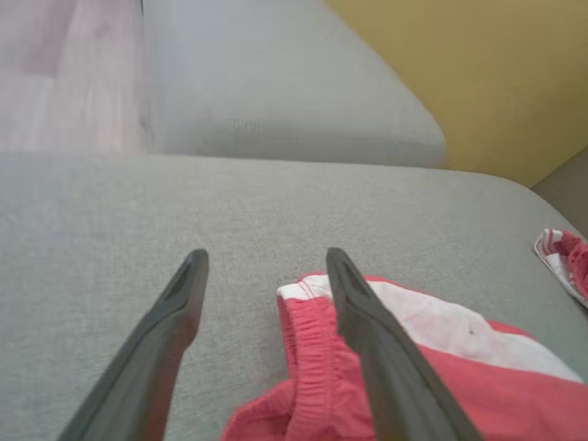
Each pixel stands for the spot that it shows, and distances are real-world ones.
How distant is the spot at (516, 352) from the spot at (580, 360)?
=> About 15.9 cm.
How far away from the viewer does the spot at (343, 400) sit?
=> About 14.0 cm.
Report the depth value at the spot at (59, 111).
=> About 74.0 cm.
Give me the range from the camera to the spot at (7, 24).
=> About 88.7 cm.
Please tell me the depth of the spot at (580, 360) as seen from the camera.
=> About 29.4 cm.
Looking at this photo, what's the depth of the spot at (118, 123)?
=> About 79.3 cm.
